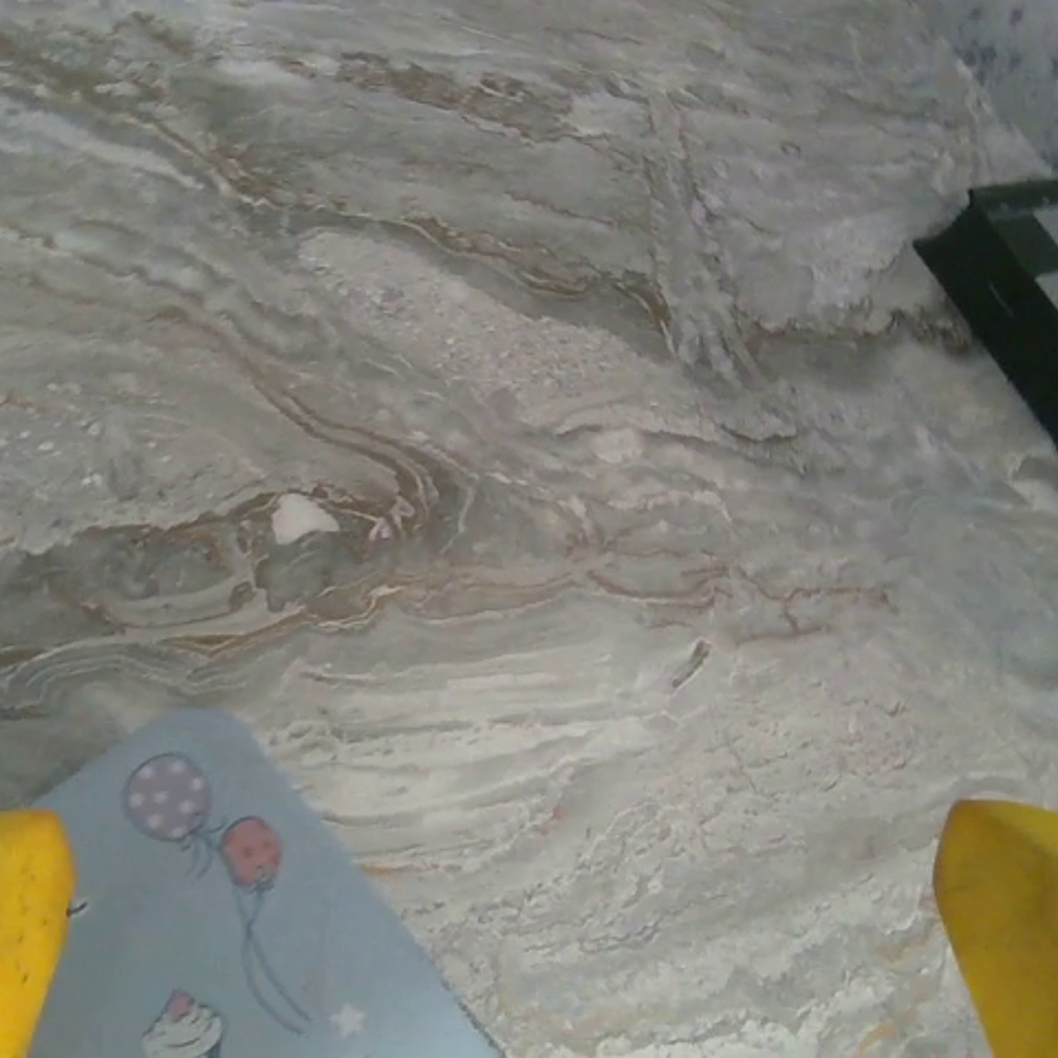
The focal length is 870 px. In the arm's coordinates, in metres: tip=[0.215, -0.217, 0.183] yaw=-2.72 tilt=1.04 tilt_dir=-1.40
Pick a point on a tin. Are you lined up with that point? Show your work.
Tin: pixel (223, 926)
Spot straight below the gripper: (307, 930)
Error right in the image ≈ -0.015 m
Error up in the image ≈ 0.000 m
Image right, in the arm's axes = (cos(yaw), sin(yaw)) = (cos(-2.72), sin(-2.72)) = (-0.912, -0.409)
Image up, in the arm's axes = (-sin(yaw), cos(yaw)) = (0.409, -0.912)
Move = error right × image right + error up × image up = -0.015 × (-0.912, -0.409) + 0.000 × (0.409, -0.912) = (0.014, 0.006) m
Target = tip + move = (0.215, -0.217) + (0.014, 0.006) = (0.229, -0.211) m
Length of the move = √(0.014² + 0.006²) = 0.015 m
Lined up (within 0.02 m)? 0.015 < 0.02, so yes
